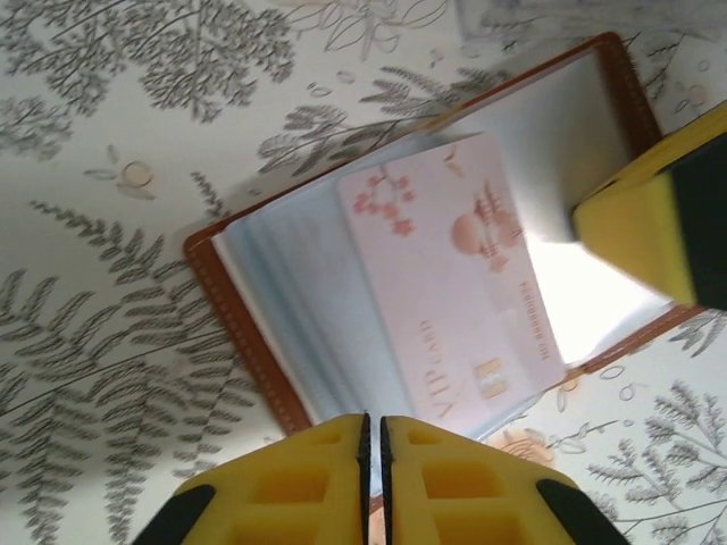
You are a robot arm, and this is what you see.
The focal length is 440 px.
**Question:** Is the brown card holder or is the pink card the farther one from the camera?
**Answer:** the brown card holder

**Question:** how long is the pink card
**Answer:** 8.7 cm

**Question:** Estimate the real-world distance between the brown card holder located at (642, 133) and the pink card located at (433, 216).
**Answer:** 9.8 cm

